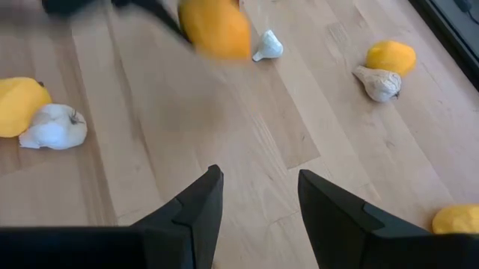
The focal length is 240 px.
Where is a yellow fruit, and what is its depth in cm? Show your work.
Position in the image: (24, 96)
Opposite edges: (25, 78), (25, 129)
Span in the image = 129 - 78 = 51 px
Real span ≈ 5.0 cm
Depth = focal length · real span / span in the image = 240 · 5.0 / 51 = 23.5 cm
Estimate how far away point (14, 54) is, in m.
0.280
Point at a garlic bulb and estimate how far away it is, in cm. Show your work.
Position in the image: (55, 131)
Opposite edges: (53, 104), (53, 149)
Span in the image = 149 - 104 = 45 px
Real span ≈ 4.3 cm
Depth = focal length · real span / span in the image = 240 · 4.3 / 45 = 22.9 cm
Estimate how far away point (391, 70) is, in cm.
32.1
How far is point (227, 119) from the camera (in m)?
0.293
